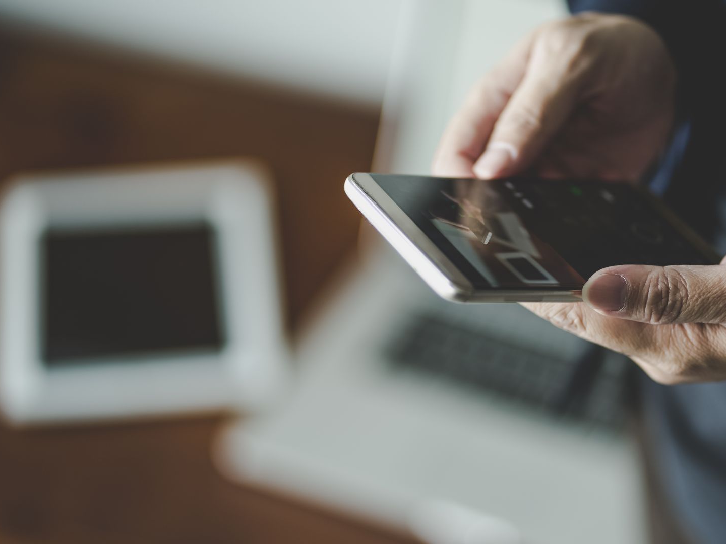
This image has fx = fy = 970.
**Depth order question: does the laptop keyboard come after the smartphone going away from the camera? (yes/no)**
Yes

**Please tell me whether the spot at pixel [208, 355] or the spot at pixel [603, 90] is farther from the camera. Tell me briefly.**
The spot at pixel [208, 355], it's more distant.

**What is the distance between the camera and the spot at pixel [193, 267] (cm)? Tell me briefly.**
About 68.4 centimetres from the camera.

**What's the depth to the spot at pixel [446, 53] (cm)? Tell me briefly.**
It's about 66.3 centimetres away.

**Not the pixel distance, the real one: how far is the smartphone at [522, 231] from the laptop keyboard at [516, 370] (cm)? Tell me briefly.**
28.9 centimetres

